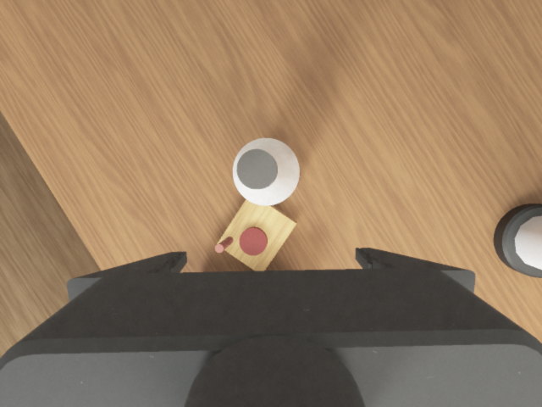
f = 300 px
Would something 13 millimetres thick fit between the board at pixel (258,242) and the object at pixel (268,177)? No.
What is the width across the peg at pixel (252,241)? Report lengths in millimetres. 37
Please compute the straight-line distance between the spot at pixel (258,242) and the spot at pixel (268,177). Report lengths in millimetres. 180
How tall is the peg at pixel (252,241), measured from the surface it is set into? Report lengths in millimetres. 9
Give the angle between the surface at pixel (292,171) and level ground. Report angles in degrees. 64
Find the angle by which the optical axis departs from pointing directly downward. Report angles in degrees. 7
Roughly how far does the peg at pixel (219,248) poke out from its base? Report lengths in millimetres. 51
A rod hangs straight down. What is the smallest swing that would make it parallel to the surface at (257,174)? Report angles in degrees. 90
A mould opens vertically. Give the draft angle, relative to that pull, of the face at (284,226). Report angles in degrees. 90
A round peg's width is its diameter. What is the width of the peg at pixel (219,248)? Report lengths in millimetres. 10
